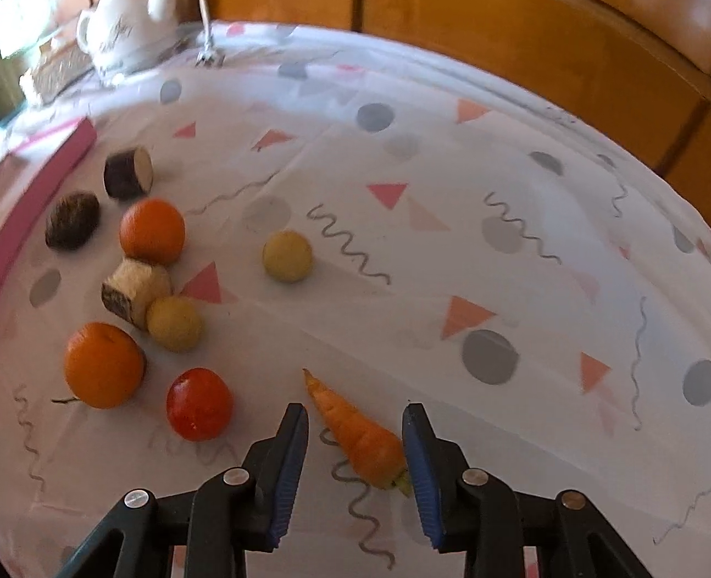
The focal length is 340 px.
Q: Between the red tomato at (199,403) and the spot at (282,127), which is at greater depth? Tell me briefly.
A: The spot at (282,127) is the farther one.
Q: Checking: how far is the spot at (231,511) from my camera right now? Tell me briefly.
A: The depth is 5.9 cm.
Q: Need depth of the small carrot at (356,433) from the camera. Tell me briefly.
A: I'd say 12.2 cm.
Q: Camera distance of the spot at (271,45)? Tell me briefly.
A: The spot at (271,45) sits about 35.4 cm away.
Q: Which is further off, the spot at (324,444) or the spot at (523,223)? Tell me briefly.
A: The spot at (523,223), I'd say.
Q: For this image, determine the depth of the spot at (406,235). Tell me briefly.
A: 19.2 cm, roughly.
